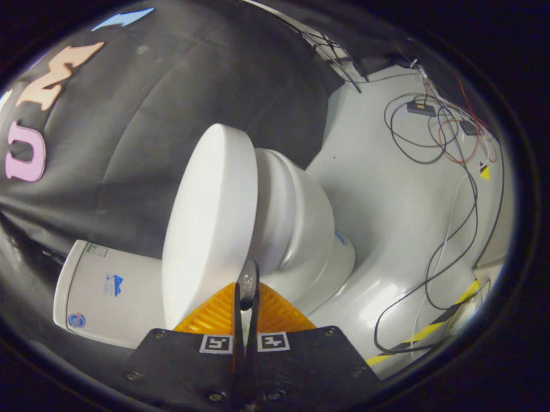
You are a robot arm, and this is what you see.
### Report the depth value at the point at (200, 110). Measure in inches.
Close to 18.4 inches.

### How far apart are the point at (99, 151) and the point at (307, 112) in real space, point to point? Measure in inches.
Roughly 29.9 inches in a straight line.

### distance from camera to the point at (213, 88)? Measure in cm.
It's roughly 43.6 centimetres from the lens.

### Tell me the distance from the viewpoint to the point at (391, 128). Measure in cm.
Its depth is about 45.8 centimetres.

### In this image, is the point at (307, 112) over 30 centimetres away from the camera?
yes

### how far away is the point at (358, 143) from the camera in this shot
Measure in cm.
Roughly 56.0 centimetres.

